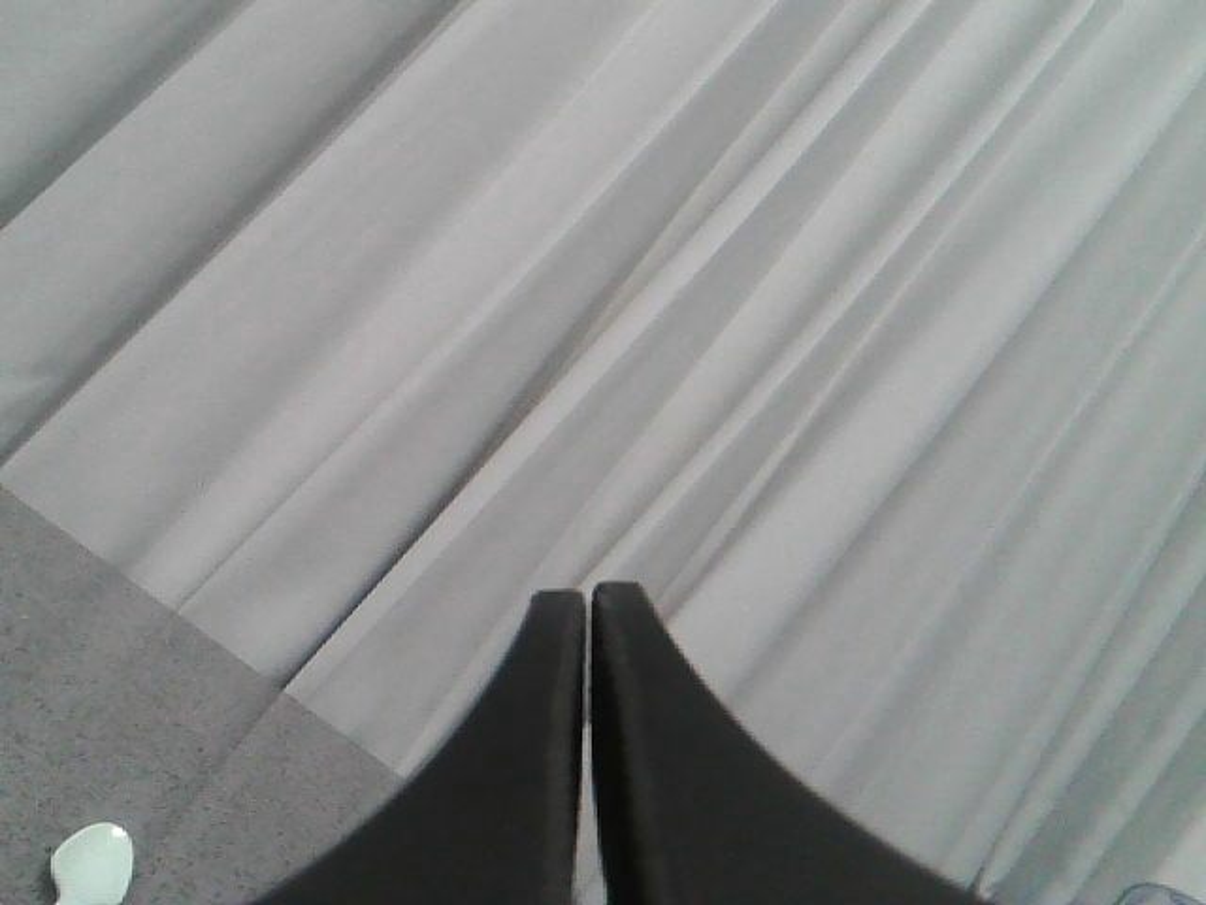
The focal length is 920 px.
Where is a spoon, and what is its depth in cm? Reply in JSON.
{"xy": [95, 858], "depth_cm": 45.2}
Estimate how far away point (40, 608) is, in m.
0.641
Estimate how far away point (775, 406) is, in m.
0.822
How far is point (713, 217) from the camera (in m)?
0.791
